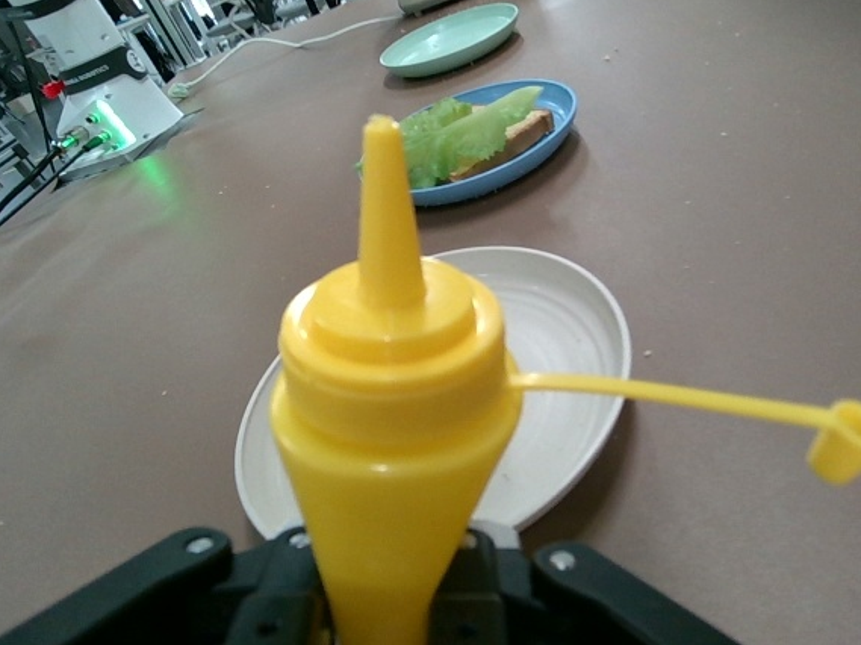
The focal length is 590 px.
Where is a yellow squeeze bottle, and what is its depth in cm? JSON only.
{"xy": [397, 403], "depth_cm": 8.7}
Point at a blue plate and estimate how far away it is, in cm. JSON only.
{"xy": [559, 97], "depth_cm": 51.7}
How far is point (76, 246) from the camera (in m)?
0.699
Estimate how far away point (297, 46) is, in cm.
126.1
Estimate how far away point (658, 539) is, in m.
0.211
